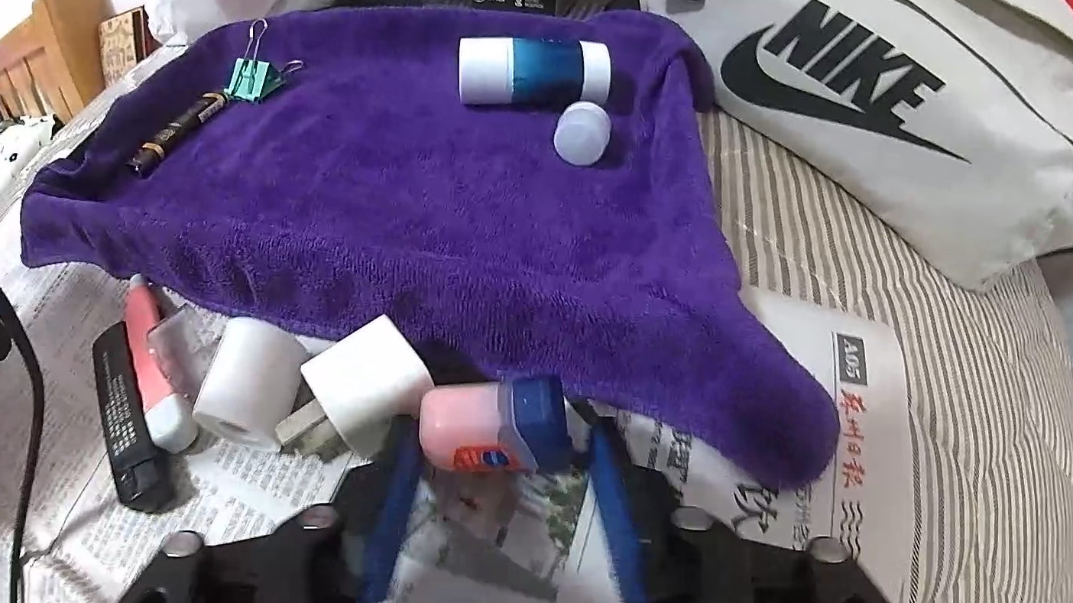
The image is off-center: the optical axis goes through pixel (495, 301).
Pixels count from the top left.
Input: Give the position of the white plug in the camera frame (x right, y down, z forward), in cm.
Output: (-3.6, 2.0, 11.3)
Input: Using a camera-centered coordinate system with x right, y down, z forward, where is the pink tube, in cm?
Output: (-12.6, 1.7, 13.1)
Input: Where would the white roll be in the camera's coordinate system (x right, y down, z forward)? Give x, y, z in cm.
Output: (-7.0, 2.0, 11.3)
